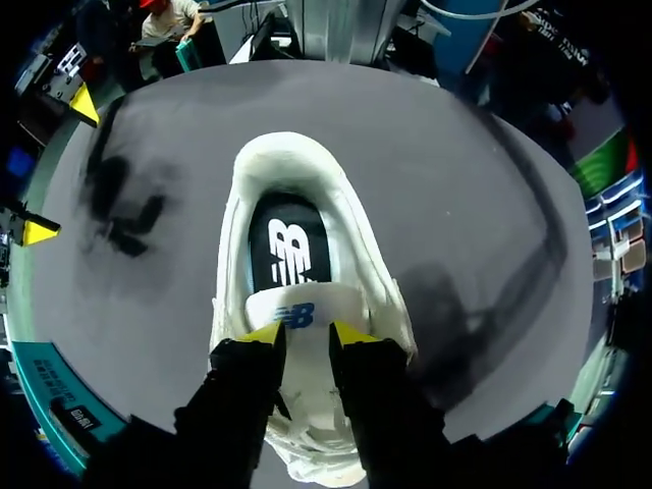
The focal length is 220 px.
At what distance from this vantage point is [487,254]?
0.664 ft

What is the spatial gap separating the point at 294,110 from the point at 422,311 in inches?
10.78

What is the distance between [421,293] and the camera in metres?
0.191

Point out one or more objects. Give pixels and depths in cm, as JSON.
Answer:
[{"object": "tongue", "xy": [304, 311], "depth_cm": 11.4}]

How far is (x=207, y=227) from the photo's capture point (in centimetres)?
19.9

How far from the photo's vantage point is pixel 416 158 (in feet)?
0.739

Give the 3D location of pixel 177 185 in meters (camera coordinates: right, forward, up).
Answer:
(-0.164, 0.208, 0.068)

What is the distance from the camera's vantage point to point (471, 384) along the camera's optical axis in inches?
6.57

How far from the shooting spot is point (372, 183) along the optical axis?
0.214 meters

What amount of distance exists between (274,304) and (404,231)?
15.0cm

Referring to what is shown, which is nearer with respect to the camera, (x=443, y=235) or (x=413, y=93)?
(x=443, y=235)

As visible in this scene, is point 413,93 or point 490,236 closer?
point 490,236

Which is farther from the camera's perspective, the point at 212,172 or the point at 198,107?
the point at 198,107

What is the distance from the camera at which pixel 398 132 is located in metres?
0.233

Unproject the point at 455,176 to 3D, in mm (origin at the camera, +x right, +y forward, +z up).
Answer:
(175, 223, 85)

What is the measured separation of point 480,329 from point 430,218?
0.479 ft

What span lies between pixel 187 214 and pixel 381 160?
22.1 cm

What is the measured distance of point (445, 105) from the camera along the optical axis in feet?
0.844
